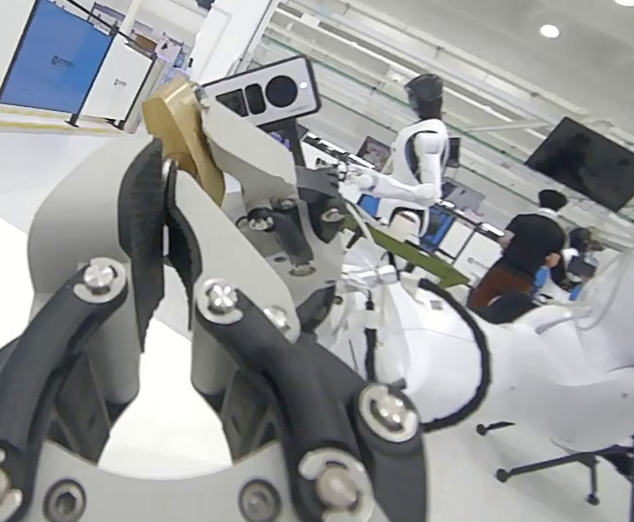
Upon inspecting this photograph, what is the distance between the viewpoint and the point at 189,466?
1.624 ft

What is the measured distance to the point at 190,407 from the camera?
22.41 inches

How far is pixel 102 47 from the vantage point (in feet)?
11.88

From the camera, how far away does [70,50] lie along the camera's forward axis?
3227mm

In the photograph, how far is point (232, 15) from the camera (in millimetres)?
4953

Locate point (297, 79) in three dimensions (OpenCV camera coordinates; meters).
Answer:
(-0.008, -0.099, 0.247)

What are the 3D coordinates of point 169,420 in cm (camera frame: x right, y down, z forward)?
(-16.4, 18.3, 52.6)

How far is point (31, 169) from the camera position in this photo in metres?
2.46

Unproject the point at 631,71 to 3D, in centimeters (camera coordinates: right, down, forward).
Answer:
(496.0, -301.9, 820.7)

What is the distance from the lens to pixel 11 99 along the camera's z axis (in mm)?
2901

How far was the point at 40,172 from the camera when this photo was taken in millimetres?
2506

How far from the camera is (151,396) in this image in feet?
1.75
